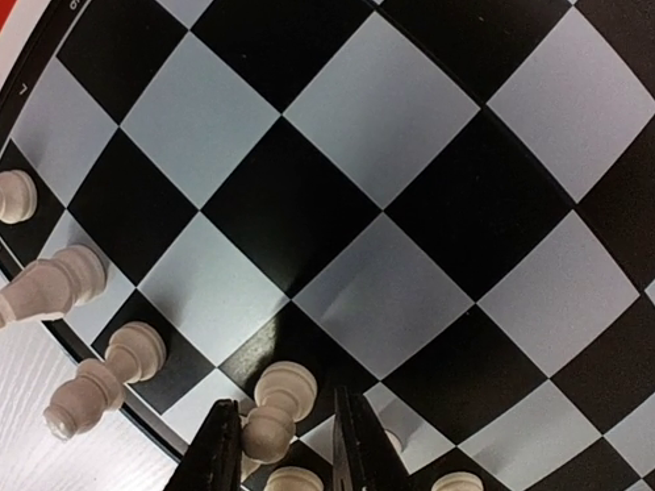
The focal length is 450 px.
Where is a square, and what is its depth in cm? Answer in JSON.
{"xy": [380, 111], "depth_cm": 9.7}
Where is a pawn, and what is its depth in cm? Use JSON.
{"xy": [134, 357], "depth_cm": 11.1}
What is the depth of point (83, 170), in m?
0.118
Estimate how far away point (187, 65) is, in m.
0.106
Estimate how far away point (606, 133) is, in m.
0.084
